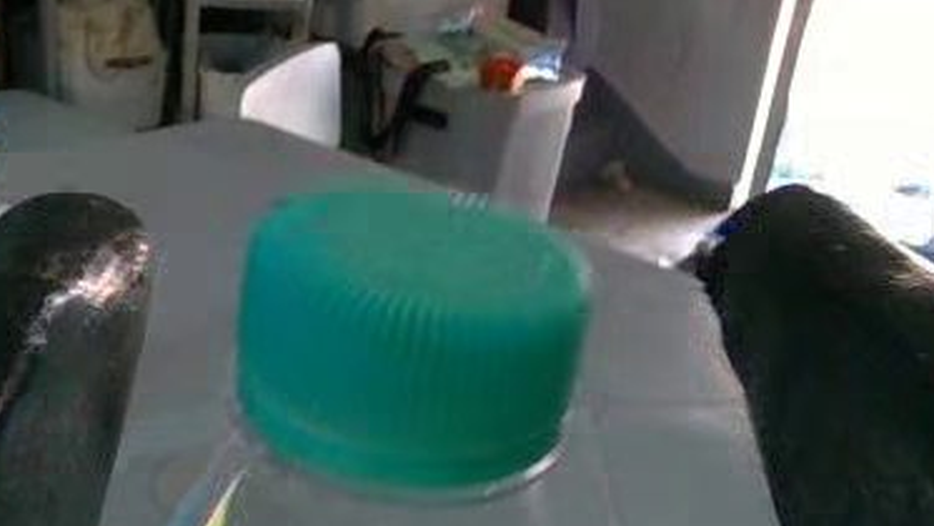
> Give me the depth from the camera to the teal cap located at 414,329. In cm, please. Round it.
8 cm
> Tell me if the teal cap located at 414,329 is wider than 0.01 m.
yes
